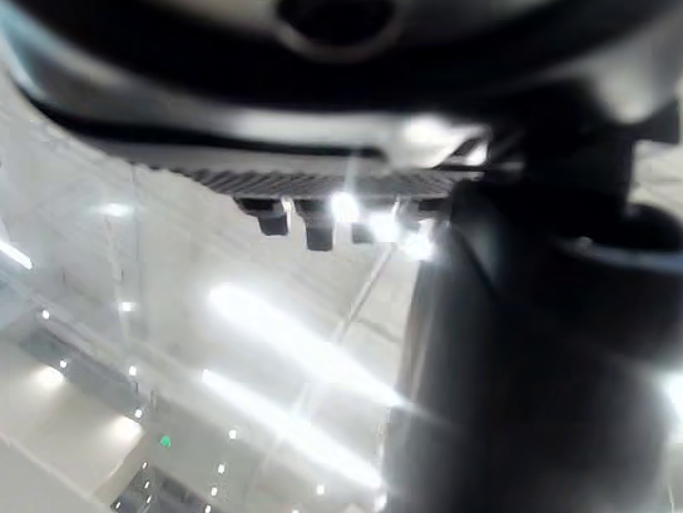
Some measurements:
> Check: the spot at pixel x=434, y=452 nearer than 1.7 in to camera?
No
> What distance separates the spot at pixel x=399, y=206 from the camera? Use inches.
Its depth is about 3.8 in.
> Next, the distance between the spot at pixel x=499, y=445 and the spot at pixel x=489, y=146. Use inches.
About 1.8 in.
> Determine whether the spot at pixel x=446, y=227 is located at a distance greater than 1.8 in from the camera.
Yes
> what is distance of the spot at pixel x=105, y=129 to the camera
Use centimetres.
Estimated at 5.7 cm.
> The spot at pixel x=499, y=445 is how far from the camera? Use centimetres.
I'd say 5.1 cm.
